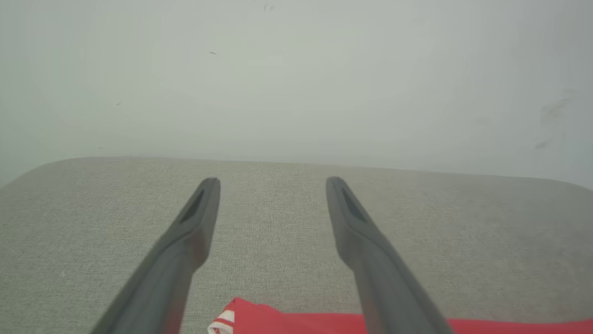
how far is it pixel (37, 55) to pixel (329, 84)
A) 616mm B) 426mm
A
Does pixel (337, 137) lie farther from the camera than pixel (15, 193)?
A) No B) Yes
B
Depth estimate for pixel (329, 84), please.
A) 3782mm B) 2044mm C) 1105mm D) 597mm
D
Which of pixel (237, 147) and pixel (203, 230) is at the front, depth-wise?
A) pixel (237, 147) B) pixel (203, 230)
B
distance camera pixel (37, 55)
A) 745mm B) 345mm C) 507mm
C
Camera-to-pixel (576, 176) range?
A) 510mm B) 801mm C) 1257mm
B
dist pixel (15, 193) to pixel (337, 137)?
A) 595mm B) 1238mm
A
